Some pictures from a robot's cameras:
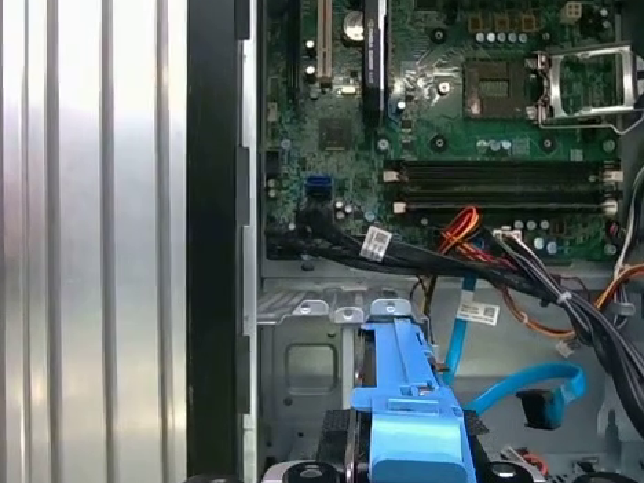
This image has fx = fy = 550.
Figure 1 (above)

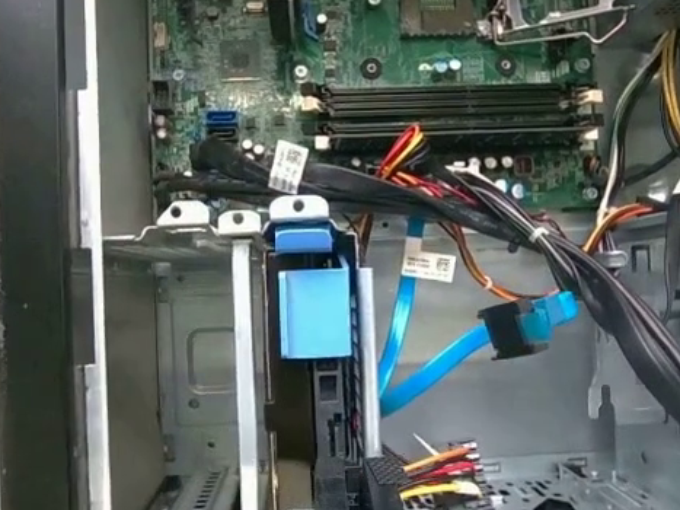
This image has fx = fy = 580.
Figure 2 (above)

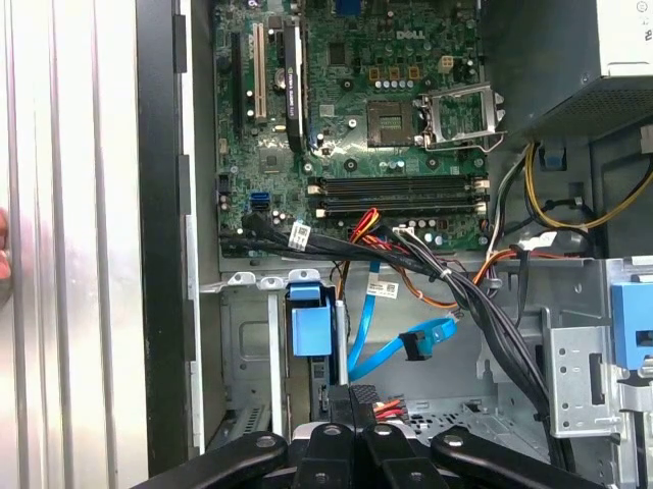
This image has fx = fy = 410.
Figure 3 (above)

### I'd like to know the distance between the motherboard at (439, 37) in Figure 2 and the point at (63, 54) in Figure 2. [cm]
22.3 centimeters.

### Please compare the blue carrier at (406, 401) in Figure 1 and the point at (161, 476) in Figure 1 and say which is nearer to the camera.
The blue carrier at (406, 401) in Figure 1.

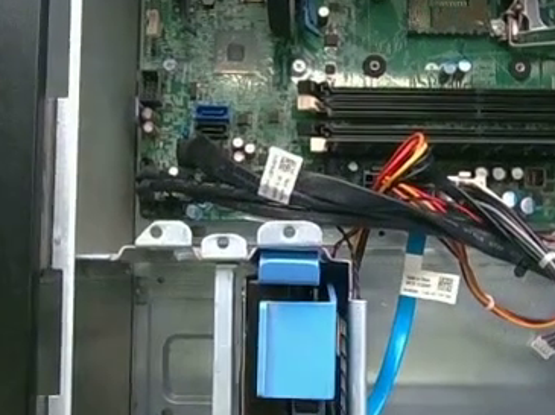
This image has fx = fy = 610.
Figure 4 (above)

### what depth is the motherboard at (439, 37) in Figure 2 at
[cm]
32.3 centimeters.

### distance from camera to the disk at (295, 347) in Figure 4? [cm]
16.2 centimeters.

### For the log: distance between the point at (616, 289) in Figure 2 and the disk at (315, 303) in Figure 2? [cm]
13.6 centimeters.

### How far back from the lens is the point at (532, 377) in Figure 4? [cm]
31.3 centimeters.

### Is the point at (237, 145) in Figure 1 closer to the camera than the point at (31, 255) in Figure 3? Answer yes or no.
Yes.

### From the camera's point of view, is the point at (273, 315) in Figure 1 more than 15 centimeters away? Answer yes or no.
Yes.

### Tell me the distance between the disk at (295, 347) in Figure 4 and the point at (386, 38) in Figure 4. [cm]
20.4 centimeters.

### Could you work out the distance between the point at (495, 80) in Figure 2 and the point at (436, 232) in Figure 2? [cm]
9.4 centimeters.

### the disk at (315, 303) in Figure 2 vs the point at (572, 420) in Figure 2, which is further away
The point at (572, 420) in Figure 2.

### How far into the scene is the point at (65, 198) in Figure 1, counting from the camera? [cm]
40.4 centimeters.

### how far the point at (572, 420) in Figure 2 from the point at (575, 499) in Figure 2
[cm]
5.3 centimeters.

